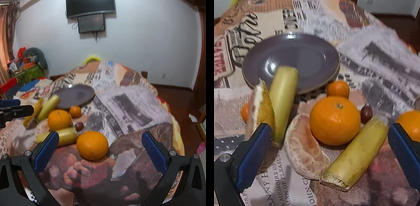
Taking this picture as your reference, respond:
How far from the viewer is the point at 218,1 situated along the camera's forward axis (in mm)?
1025

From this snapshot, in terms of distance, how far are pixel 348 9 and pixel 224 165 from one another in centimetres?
64.1

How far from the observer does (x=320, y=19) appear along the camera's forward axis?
0.472 metres

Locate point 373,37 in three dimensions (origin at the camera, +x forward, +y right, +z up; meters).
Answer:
(0.394, 0.154, 0.179)

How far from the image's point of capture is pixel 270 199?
0.520 ft

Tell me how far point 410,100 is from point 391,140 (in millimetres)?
213

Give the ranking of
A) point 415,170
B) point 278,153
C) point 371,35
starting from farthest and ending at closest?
point 371,35 → point 278,153 → point 415,170

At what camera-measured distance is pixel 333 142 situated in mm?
196

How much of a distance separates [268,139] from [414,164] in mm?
96

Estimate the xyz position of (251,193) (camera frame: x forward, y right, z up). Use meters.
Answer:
(0.161, -0.080, -0.112)

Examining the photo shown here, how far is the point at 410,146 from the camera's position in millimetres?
80

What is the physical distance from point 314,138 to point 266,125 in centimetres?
10.9

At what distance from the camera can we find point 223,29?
1.545 ft

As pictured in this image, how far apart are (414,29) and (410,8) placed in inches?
15.64

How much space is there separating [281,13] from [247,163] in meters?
0.506

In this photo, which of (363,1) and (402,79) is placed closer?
(402,79)

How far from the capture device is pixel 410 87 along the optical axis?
0.985 ft

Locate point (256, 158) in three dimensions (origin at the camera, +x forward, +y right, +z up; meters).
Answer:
(0.089, -0.037, -0.034)

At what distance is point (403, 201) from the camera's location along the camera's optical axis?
0.497ft

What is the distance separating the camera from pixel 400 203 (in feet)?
0.494

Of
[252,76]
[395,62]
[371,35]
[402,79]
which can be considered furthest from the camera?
[371,35]

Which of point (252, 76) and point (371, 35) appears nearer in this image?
point (252, 76)
